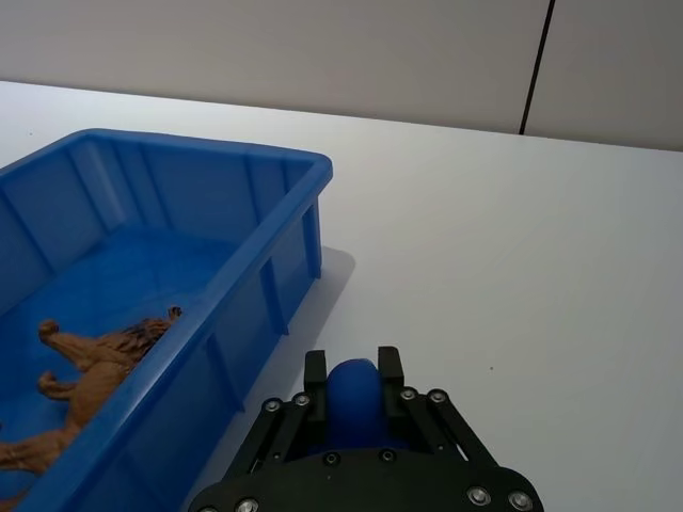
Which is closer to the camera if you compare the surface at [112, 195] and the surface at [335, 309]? the surface at [335, 309]
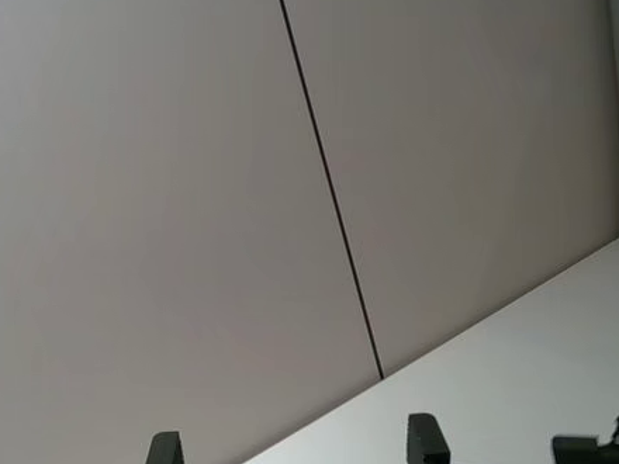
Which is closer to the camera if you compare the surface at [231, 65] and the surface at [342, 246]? the surface at [231, 65]
